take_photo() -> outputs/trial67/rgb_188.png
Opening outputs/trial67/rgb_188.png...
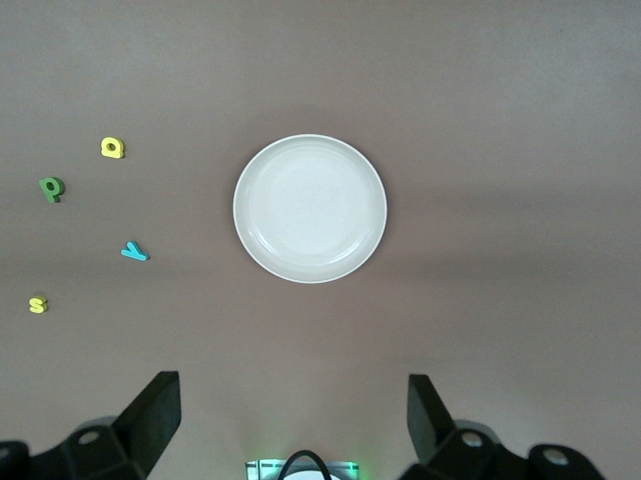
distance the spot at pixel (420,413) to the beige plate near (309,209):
41 cm.
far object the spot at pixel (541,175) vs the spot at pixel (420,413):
The spot at pixel (541,175).
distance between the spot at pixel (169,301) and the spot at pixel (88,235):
15 cm.
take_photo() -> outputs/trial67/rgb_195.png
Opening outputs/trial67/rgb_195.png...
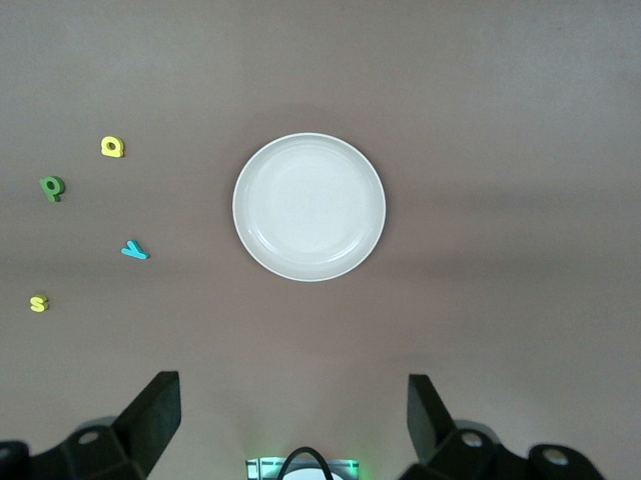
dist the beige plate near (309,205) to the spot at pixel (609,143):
39 cm.
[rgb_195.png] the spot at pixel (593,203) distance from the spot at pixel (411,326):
30 cm.
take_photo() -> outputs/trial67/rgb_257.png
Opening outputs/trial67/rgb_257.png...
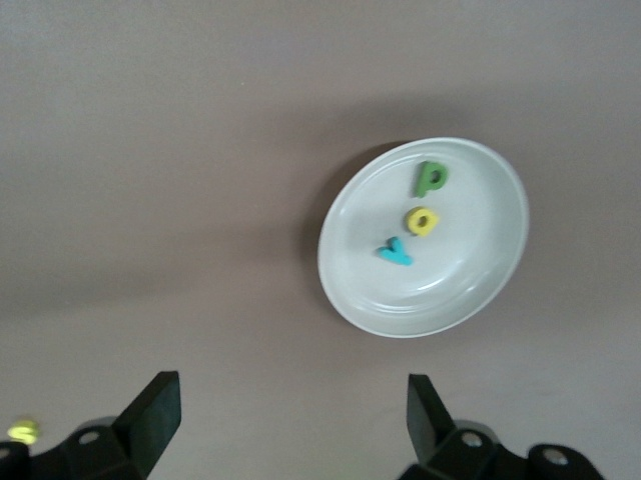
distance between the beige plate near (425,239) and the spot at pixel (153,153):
25 cm.
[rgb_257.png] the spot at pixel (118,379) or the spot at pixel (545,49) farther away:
The spot at pixel (118,379).
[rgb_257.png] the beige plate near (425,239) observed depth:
37 cm.
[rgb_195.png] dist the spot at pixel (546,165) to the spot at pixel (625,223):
15 cm.
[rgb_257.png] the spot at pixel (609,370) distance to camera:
51 cm.
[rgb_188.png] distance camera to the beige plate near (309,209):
52 cm.
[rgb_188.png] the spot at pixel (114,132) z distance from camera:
50 cm.
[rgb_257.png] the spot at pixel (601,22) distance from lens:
32 cm.
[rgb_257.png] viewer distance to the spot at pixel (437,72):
31 cm.
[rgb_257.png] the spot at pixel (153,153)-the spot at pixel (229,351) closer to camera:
The spot at pixel (153,153).
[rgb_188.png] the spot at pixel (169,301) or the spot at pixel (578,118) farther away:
The spot at pixel (169,301).
